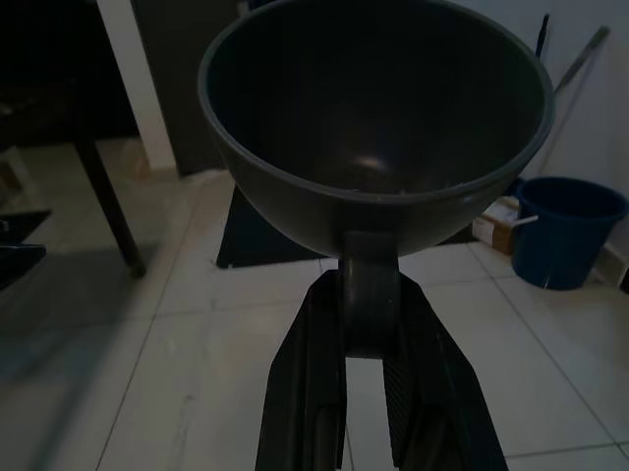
1. Find the distance between the spot at pixel column 77, row 451 and the camera.
The spot at pixel column 77, row 451 appears at a camera distance of 0.872 m.
2. how far away is the spot at pixel column 212, row 332 from the spot at pixel column 50, row 106
The distance of the spot at pixel column 50, row 106 from the spot at pixel column 212, row 332 is about 0.727 m.
3. Given 2 m, is the spot at pixel column 67, row 105 nearer the camera than that? (Y/N)
Y
4. Is the gap between the camera and the spot at pixel column 19, row 120 smaller than 0.5 m? (Y/N)
N
5. How far does the spot at pixel column 212, row 332 lie from the point of view of this shot?
The depth of the spot at pixel column 212, row 332 is 1.128 m.
6. Find the depth of the spot at pixel column 50, row 106.
The camera sees the spot at pixel column 50, row 106 at a depth of 1.014 m.
